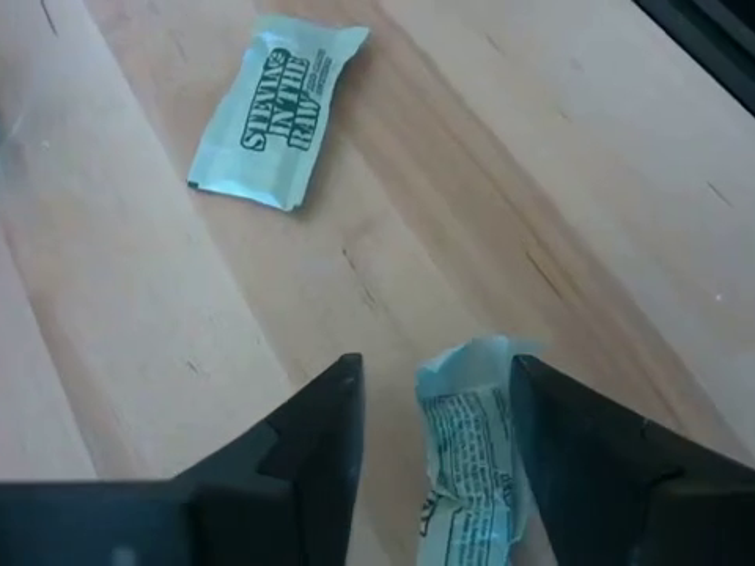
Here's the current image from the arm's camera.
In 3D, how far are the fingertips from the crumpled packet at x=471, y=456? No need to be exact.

around 2 centimeters

